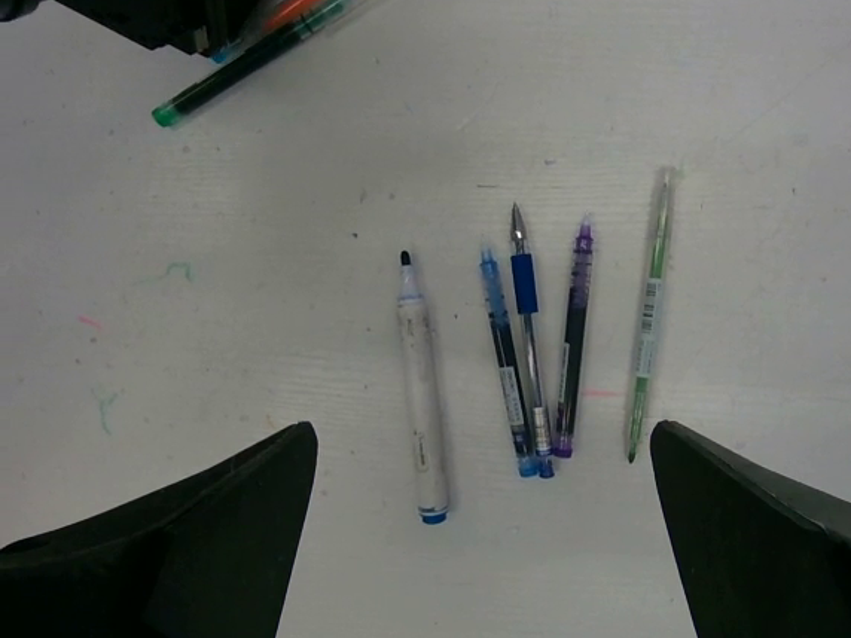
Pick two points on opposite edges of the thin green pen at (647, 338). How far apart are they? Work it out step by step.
Physical size ≈ 14.3 cm
Opposite edges: (634, 459), (667, 168)
Size in the image = √((667 − 634)² + (459 − 168)²) = 293 px
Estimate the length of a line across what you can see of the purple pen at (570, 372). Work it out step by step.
Physical size ≈ 12.0 cm
Opposite edges: (562, 457), (586, 216)
Size in the image = √((586 − 562)² + (457 − 216)²) = 242 px
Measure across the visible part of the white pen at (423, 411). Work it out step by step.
Physical size ≈ 13.8 cm
Opposite edges: (408, 252), (435, 523)
Size in the image = √((435 − 408)² + (523 − 252)²) = 272 px
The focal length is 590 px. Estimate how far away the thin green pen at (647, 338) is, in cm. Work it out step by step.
Distance from the camera = focal length × physical size / size in the image = 590 × 14.3 / 293 = 28.8 cm
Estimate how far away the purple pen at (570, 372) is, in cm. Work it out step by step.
Distance from the camera = focal length × physical size / size in the image = 590 × 12.0 / 242 = 29.3 cm
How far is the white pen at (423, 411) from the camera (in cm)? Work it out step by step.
Distance from the camera = focal length × physical size / size in the image = 590 × 13.8 / 272 = 29.9 cm
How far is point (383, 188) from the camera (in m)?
0.294
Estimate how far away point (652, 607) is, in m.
0.304
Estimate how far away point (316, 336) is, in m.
0.306
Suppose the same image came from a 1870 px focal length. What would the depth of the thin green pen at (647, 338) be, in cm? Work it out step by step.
Distance from the camera = focal length × physical size / size in the image = 1870 × 14.3 / 293 = 91.3 cm
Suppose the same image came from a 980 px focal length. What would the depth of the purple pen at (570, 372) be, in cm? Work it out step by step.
Distance from the camera = focal length × physical size / size in the image = 980 × 12.0 / 242 = 48.6 cm
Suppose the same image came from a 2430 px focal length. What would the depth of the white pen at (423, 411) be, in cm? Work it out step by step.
Distance from the camera = focal length × physical size / size in the image = 2430 × 13.8 / 272 = 123.3 cm
